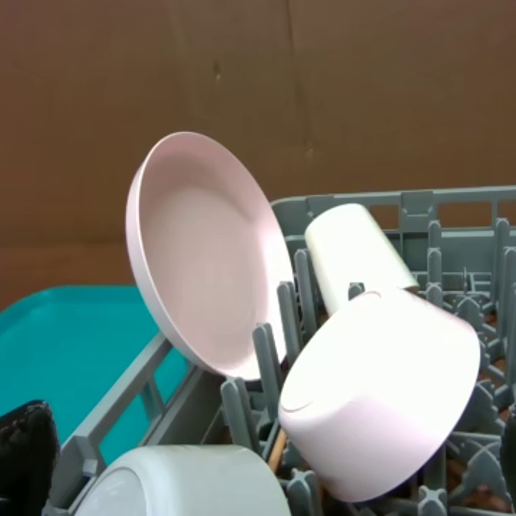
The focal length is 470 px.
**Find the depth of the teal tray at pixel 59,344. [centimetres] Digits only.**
49.0

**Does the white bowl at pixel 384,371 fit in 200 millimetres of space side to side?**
yep

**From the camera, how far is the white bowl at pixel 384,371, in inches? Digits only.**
8.2

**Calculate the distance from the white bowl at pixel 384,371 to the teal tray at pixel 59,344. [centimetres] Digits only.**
39.8

